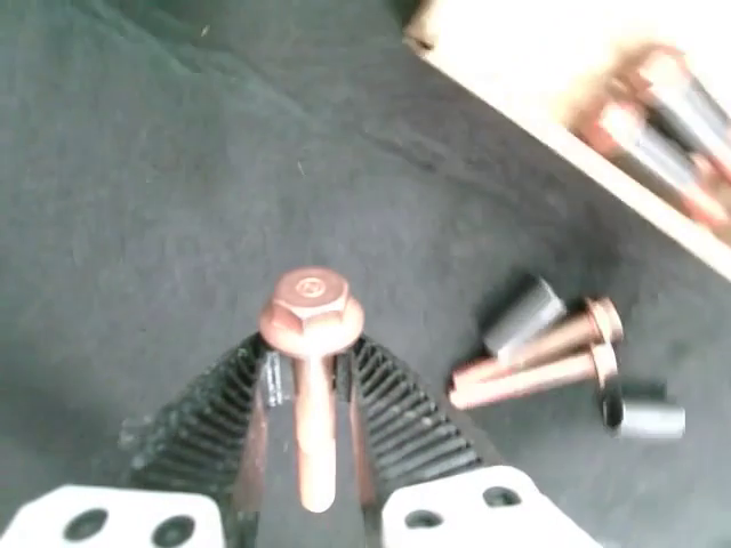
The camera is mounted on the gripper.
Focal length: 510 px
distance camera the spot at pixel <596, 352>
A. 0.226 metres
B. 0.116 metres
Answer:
A
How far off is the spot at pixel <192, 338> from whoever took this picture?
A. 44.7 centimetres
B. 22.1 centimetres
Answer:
B
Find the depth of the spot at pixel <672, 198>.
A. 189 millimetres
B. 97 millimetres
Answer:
A
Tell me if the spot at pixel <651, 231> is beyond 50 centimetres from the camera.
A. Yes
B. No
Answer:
B
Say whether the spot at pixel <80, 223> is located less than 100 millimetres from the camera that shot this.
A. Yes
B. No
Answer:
B
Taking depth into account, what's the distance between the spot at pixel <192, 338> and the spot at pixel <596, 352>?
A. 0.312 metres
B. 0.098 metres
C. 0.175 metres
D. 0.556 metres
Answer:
C
